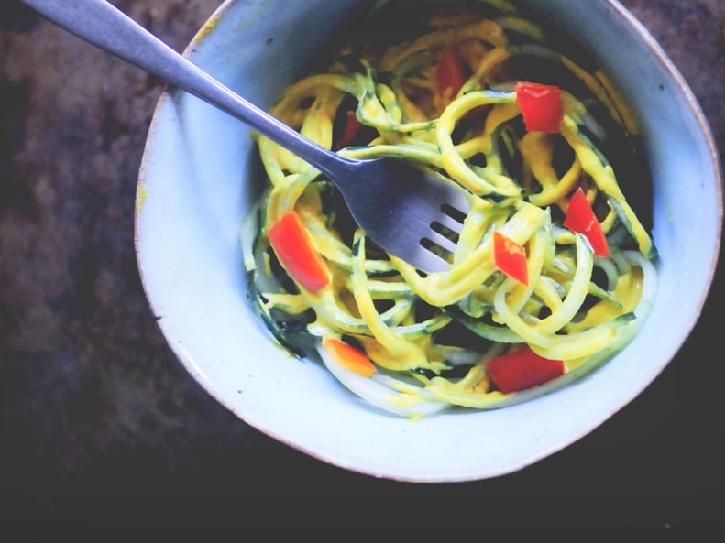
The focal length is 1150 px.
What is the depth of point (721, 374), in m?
0.375
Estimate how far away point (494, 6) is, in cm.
33.1
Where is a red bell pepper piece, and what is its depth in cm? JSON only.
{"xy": [298, 253], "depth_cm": 34.0}
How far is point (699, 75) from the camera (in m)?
0.367
